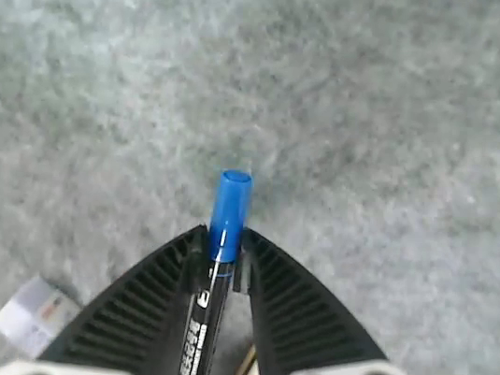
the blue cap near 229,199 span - 1.1 in
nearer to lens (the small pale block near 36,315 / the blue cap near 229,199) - the blue cap
